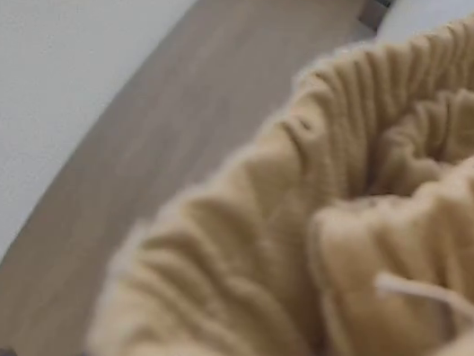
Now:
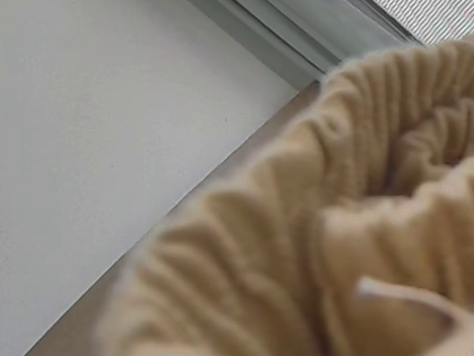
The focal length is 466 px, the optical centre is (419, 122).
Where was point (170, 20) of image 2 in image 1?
out of view
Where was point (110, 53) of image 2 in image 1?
out of view
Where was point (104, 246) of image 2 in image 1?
[97, 89]
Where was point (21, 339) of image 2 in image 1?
[36, 180]
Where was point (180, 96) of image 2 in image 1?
out of view
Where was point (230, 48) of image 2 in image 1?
out of view
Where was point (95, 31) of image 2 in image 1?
out of view
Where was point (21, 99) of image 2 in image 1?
out of view
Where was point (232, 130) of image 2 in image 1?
out of view
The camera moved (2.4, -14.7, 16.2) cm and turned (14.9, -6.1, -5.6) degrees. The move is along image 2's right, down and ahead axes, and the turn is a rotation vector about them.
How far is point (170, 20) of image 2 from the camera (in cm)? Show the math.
In image 1: out of view, so can't triangulate
Depth by eye ≈ 127.7 cm
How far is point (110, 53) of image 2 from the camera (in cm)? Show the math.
In image 1: out of view, so can't triangulate
Depth by eye ≈ 110.9 cm
